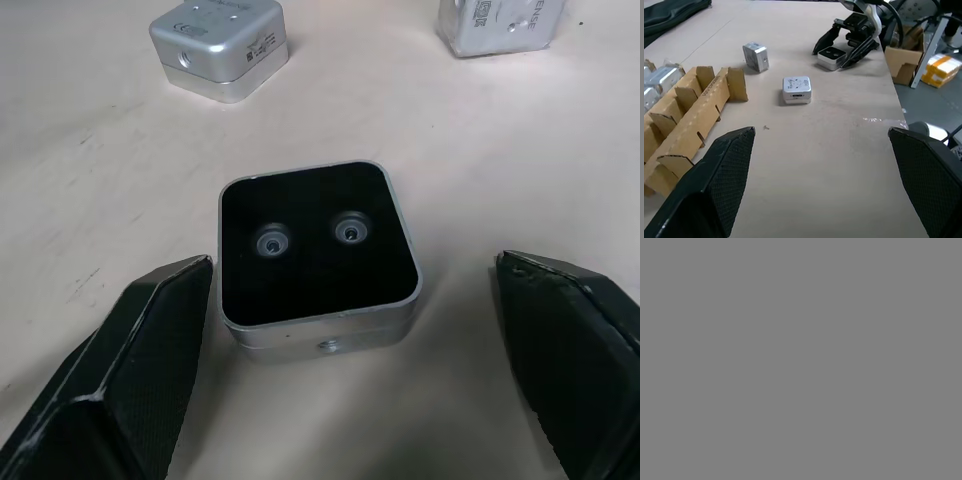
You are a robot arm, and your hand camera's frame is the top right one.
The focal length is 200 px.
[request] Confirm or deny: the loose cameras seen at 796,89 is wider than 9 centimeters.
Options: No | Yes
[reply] No
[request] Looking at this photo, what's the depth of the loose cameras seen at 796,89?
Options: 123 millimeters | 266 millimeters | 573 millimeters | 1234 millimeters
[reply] 266 millimeters
